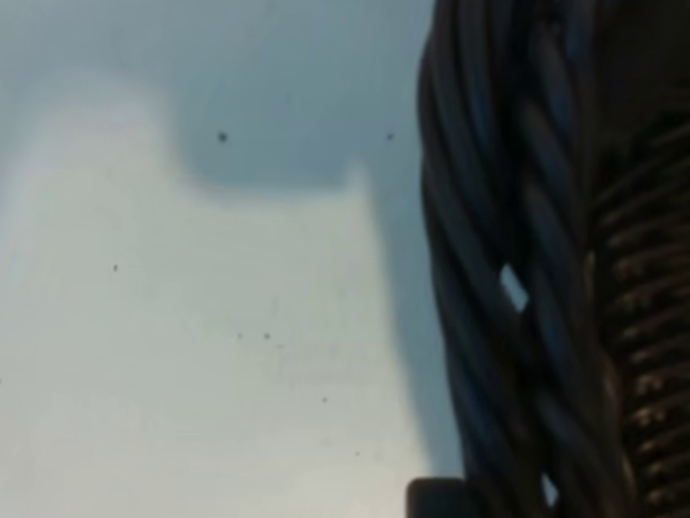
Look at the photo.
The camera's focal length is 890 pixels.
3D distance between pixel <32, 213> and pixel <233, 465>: 63 mm
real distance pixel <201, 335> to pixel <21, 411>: 40 mm
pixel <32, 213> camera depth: 169 mm
